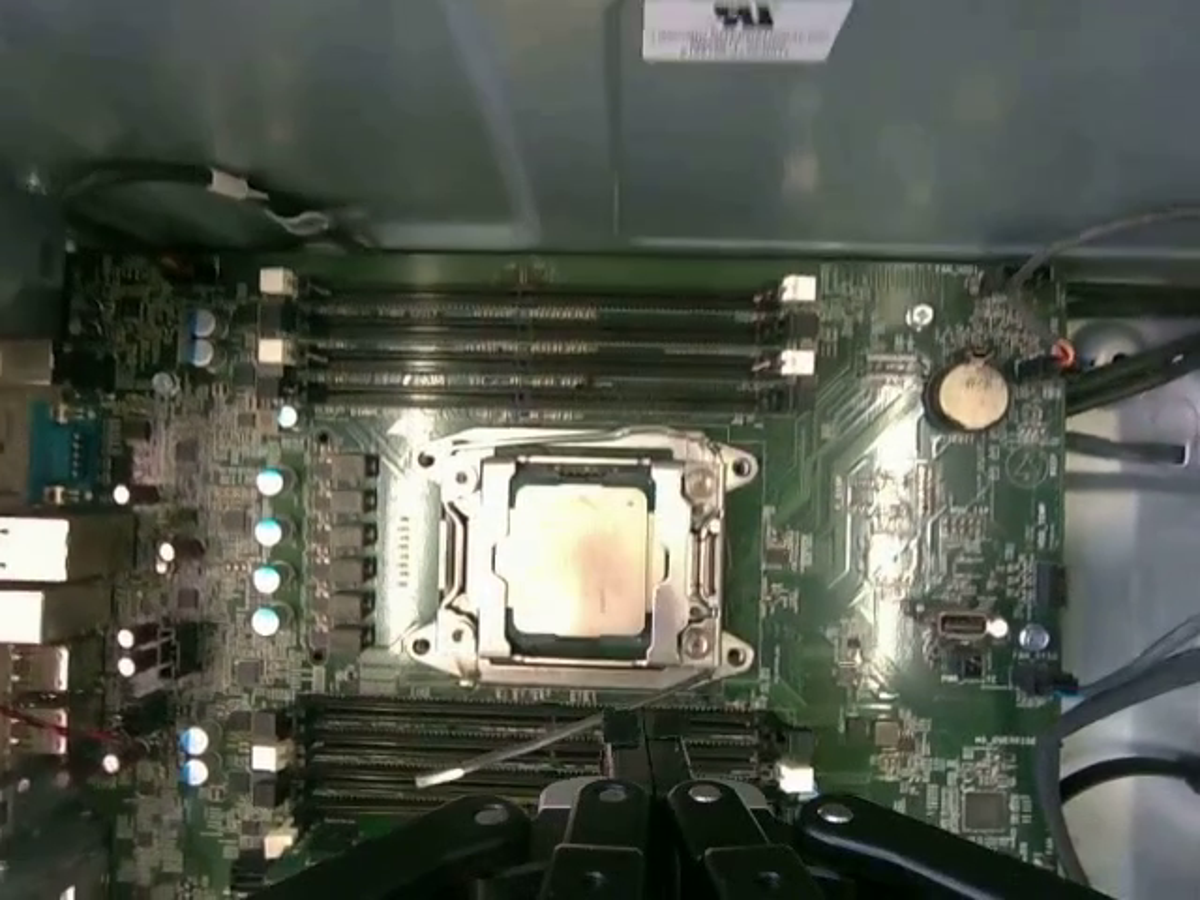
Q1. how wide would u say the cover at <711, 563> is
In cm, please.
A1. 10.0 cm

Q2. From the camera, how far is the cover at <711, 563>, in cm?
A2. 21.4 cm

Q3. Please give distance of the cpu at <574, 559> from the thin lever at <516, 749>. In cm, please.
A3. 5.9 cm

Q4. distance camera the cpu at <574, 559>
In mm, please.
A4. 214 mm

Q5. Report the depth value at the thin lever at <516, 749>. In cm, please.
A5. 21.8 cm

